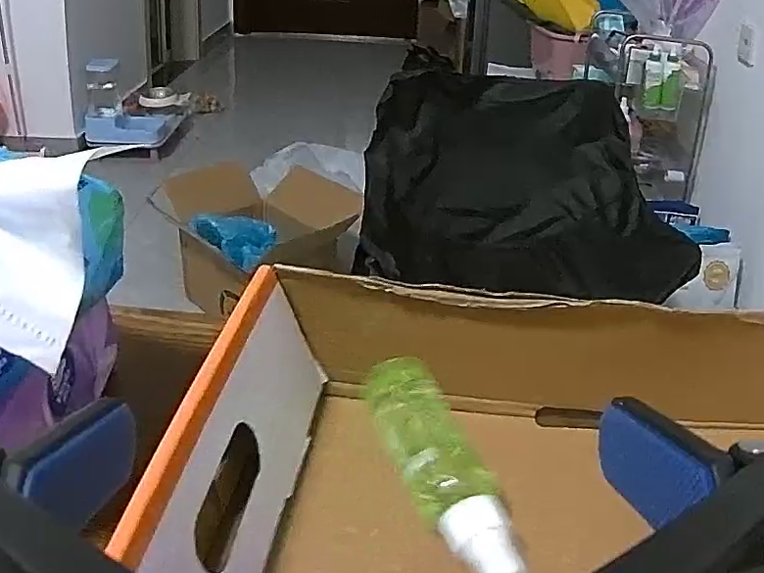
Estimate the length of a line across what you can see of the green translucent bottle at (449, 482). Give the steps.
True span: about 3.1 cm
Edge pixels: (417, 503), (481, 463)
Span in pixels = sqrt((481 - 417)^2 + (503 - 463)^2) = 75 px
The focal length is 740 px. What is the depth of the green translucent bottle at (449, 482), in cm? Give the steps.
Distance from the camera = focal length * true span / span in pixels = 740 * 3.1 / 75 = 30.6 cm
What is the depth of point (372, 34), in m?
4.386
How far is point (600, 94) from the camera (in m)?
1.287
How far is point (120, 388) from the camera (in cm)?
34.8
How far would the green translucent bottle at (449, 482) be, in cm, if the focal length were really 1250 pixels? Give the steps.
Distance from the camera = focal length * true span / span in pixels = 1250 * 3.1 / 75 = 51.7 cm
